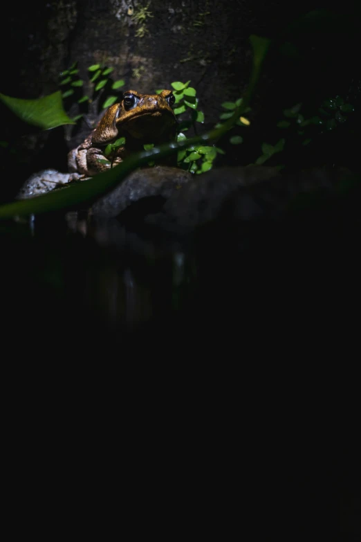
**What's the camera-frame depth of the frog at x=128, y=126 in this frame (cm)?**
The depth is 45 centimeters.

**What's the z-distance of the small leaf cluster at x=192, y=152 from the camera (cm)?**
Roughly 45 centimeters from the viewpoint.

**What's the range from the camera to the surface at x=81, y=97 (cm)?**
About 53 centimeters from the camera.

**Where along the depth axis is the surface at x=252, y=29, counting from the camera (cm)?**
The camera is 46 centimeters from the surface at x=252, y=29.

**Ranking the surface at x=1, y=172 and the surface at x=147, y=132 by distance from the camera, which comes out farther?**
I think the surface at x=1, y=172.

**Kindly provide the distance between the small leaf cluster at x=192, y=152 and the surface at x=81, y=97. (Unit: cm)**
Around 16 centimeters.

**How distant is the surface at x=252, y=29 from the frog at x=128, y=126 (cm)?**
Just about 15 centimeters.

